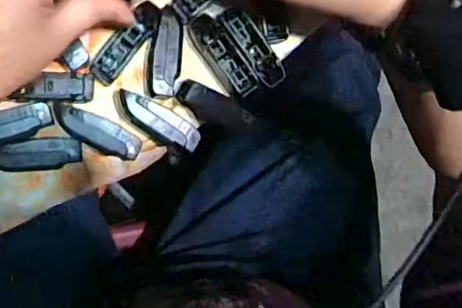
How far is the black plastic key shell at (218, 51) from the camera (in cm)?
33.9
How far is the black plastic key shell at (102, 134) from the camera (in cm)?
32.0
